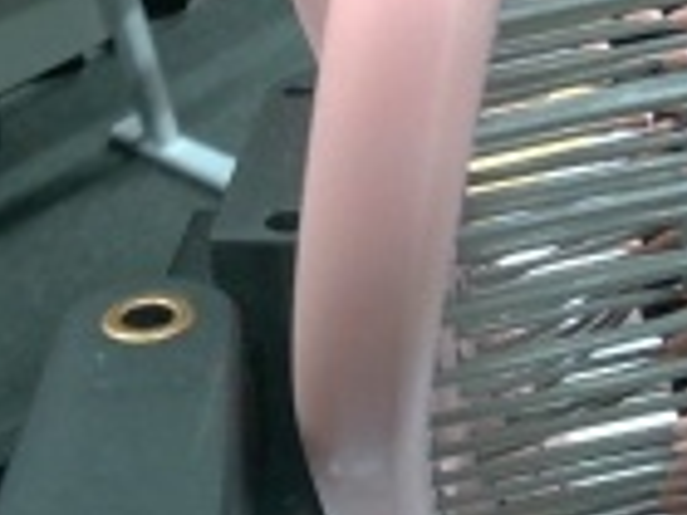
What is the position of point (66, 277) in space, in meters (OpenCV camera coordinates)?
(-0.429, 0.028, 1.721)

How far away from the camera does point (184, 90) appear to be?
2138 mm

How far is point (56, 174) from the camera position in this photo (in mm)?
1996

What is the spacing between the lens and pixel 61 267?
1.749 m

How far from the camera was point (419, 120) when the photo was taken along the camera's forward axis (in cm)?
6.0

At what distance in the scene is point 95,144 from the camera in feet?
6.772

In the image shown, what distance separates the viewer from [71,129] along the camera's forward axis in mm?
2131

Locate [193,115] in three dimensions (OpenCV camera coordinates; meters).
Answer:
(-0.280, -0.274, 2.057)

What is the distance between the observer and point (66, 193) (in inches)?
76.20

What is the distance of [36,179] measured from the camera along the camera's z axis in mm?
1986

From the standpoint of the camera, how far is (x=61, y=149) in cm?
206.2

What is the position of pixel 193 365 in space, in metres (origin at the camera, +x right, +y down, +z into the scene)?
(-0.010, 0.007, 0.075)
